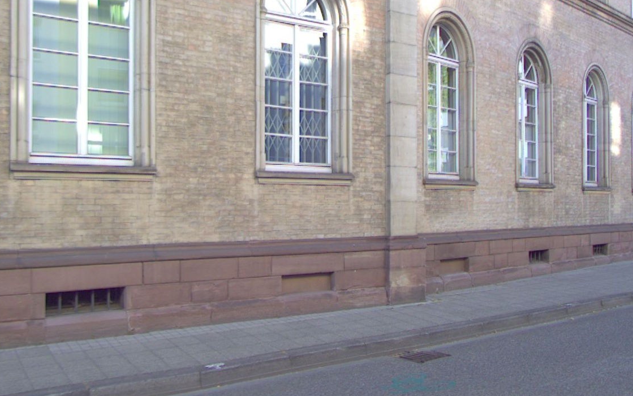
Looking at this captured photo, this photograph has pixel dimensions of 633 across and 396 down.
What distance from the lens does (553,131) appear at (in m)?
12.7

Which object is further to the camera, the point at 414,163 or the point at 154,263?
the point at 414,163

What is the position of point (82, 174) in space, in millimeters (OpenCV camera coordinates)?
(-2550, -244, 5855)

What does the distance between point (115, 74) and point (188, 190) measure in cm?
171

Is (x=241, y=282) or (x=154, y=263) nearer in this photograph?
(x=154, y=263)

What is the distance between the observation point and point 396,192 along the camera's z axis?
837cm

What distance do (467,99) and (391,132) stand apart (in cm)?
268

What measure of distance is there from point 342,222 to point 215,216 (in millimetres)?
1973

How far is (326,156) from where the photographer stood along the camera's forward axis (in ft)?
26.3

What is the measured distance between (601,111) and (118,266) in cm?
1277

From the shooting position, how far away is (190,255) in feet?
21.3

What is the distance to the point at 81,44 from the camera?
20.0 feet

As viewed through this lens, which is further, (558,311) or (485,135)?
(485,135)

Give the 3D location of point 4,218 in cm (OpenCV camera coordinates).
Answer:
(-319, 21, 542)

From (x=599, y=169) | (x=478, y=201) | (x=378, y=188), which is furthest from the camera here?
(x=599, y=169)

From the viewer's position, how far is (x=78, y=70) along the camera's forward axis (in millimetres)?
6036

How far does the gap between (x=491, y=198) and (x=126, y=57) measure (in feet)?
23.9

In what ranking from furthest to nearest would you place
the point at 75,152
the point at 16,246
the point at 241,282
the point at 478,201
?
the point at 478,201 > the point at 241,282 > the point at 75,152 > the point at 16,246

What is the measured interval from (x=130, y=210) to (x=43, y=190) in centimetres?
96

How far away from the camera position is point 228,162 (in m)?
6.86

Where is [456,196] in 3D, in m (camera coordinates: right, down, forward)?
(2.44, -0.03, 10.11)

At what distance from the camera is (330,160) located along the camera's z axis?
7.94 m

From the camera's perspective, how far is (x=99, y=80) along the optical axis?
6.66 m
